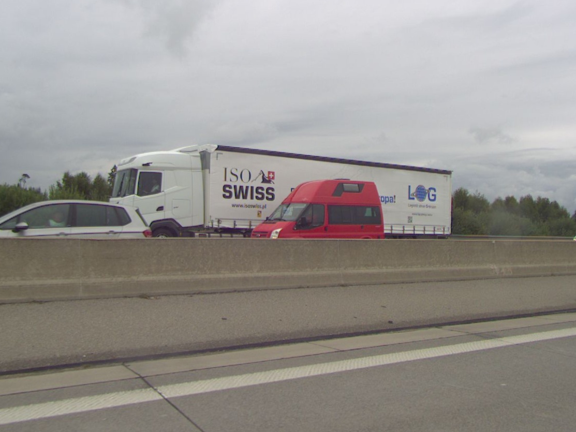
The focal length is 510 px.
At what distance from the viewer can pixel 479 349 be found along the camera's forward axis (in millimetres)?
6430

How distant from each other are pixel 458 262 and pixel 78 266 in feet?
28.0

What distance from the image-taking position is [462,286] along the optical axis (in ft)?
36.2

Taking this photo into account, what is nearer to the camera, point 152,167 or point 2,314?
point 2,314

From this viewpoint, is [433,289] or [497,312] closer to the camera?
[497,312]

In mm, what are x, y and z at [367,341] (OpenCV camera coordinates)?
(1005, 1538, 6608)

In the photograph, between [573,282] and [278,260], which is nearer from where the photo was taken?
[278,260]

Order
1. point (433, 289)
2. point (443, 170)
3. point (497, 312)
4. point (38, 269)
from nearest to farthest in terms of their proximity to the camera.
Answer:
point (38, 269) → point (497, 312) → point (433, 289) → point (443, 170)

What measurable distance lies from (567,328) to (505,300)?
2342 millimetres

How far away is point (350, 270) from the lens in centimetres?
1028

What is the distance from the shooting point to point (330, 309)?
324 inches

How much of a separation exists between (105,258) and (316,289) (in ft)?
12.5

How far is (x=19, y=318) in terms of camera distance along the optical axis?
607 cm

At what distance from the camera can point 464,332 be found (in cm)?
744

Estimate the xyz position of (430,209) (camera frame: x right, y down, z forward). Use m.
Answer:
(7.00, -0.33, 26.02)

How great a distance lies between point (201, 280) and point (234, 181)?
11735 mm

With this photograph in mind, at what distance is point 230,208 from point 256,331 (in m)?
13.1

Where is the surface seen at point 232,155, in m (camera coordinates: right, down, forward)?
(-2.20, -2.29, 19.87)

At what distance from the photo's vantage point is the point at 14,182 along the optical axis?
43.6 meters

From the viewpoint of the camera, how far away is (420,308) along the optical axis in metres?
8.92

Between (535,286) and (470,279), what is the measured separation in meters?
1.46

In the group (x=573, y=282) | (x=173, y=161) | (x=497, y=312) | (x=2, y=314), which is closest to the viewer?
(x=2, y=314)

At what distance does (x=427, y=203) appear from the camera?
2585cm
